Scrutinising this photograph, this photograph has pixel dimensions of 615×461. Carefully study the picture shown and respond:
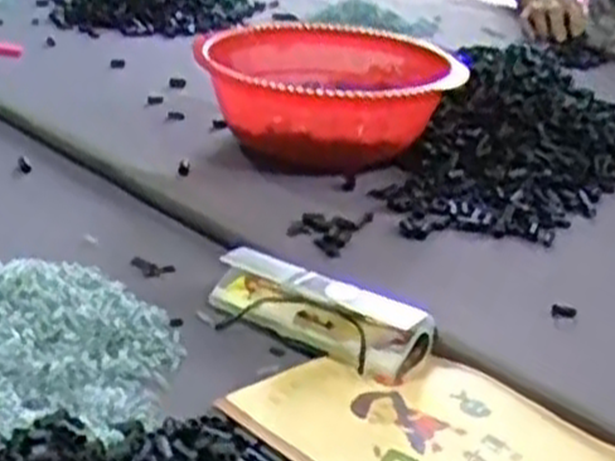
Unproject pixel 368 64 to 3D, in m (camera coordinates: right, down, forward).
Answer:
(0.063, -0.170, 0.991)

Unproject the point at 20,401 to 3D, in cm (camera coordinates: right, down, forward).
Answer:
(-16.3, 9.7, 54.7)

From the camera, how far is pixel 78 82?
1065mm

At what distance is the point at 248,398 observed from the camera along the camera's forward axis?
0.557 metres

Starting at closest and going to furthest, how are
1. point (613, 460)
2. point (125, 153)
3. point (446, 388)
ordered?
point (613, 460) < point (446, 388) < point (125, 153)

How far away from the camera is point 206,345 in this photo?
62.6 cm

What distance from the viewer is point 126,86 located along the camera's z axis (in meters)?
1.079

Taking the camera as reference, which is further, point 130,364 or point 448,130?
point 448,130

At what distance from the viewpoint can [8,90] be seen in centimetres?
104.8

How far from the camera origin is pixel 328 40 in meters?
0.991

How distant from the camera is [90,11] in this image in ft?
4.402

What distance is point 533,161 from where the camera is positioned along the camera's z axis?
854mm

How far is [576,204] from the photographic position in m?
0.826

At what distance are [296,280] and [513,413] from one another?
0.176 meters

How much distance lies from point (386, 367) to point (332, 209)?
0.212 m

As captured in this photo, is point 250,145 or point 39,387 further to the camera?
point 250,145

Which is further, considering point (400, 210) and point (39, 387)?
point (400, 210)

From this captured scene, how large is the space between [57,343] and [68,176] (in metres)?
0.307

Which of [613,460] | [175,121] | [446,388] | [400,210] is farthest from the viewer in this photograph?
[175,121]

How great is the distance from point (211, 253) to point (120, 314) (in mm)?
122

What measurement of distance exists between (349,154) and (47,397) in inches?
15.06

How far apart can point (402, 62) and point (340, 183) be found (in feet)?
0.600

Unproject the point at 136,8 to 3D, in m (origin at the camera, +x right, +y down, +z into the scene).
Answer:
(-0.230, -0.300, 1.301)
